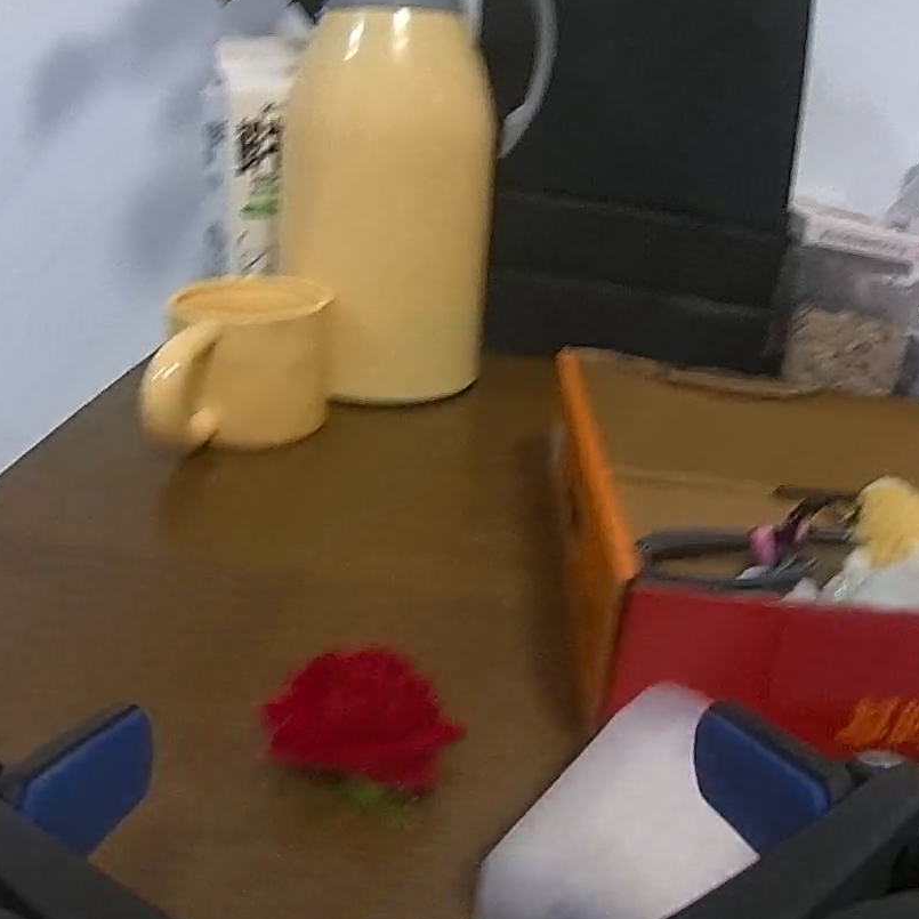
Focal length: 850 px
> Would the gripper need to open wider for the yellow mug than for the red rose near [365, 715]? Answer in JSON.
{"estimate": "yes"}
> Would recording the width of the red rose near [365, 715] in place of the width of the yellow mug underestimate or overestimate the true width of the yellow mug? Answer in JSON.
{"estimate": "underestimate"}
